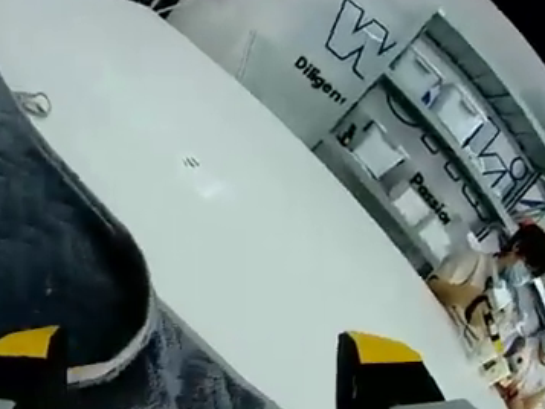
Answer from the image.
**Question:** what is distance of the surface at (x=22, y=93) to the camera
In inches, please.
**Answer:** 8.4 inches

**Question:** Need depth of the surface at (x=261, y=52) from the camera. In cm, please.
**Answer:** 266.0 centimetres

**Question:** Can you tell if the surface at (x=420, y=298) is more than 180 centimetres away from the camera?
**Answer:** no

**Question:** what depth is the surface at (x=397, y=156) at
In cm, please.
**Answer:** 222.7 centimetres

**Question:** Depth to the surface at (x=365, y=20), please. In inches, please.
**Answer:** 95.4 inches

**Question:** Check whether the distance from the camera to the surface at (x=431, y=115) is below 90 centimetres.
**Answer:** no

